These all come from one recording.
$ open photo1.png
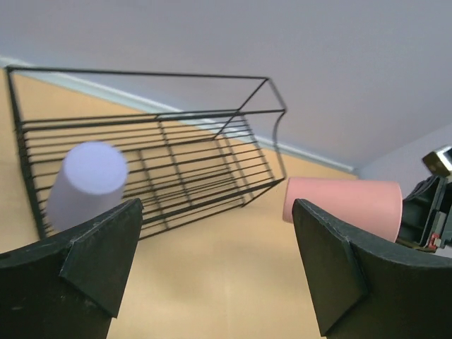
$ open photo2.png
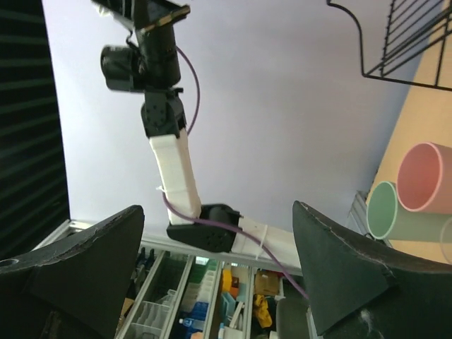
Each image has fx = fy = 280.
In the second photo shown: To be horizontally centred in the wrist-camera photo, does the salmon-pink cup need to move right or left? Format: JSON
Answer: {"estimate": "left"}
